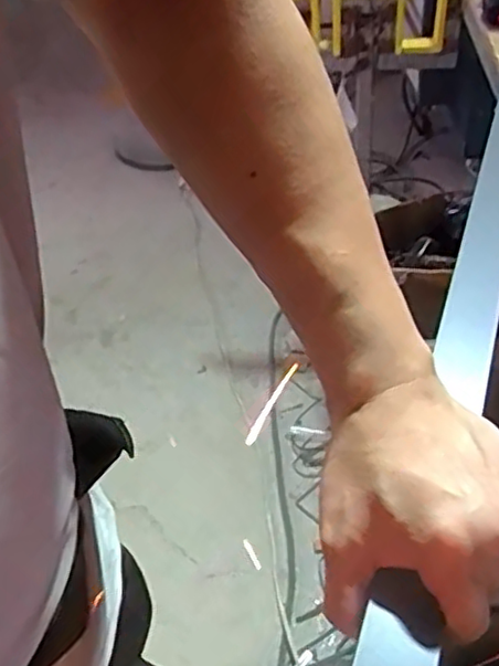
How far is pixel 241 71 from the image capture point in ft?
1.03

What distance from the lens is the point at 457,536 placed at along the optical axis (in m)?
0.27

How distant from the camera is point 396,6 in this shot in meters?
1.31

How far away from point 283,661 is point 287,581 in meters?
0.16

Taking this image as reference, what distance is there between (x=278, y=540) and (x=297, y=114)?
4.065 ft

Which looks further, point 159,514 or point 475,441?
point 159,514

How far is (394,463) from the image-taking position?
294mm

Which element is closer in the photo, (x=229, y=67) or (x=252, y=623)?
(x=229, y=67)

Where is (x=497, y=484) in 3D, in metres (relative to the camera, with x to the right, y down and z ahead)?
(0.111, 0.068, 0.294)

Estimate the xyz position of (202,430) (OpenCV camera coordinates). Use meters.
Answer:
(-0.119, 0.256, 1.808)

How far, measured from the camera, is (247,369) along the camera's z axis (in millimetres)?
1882

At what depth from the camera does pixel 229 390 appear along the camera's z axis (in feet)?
6.16

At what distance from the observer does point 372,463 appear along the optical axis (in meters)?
0.30

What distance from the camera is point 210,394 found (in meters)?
1.88

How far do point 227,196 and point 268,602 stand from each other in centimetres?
114.8

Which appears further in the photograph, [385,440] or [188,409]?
[188,409]

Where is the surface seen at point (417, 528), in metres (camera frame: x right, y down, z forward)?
(0.071, 0.082, 0.279)

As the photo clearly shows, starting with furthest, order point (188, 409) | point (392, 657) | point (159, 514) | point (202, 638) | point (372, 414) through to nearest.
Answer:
point (188, 409) > point (159, 514) > point (202, 638) > point (372, 414) > point (392, 657)

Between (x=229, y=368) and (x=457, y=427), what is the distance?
5.257 ft

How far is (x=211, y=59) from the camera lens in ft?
1.04

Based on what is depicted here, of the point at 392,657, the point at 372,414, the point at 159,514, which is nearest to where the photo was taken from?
the point at 392,657

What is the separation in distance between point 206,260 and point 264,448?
907 mm

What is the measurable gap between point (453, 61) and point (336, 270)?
48.34 inches
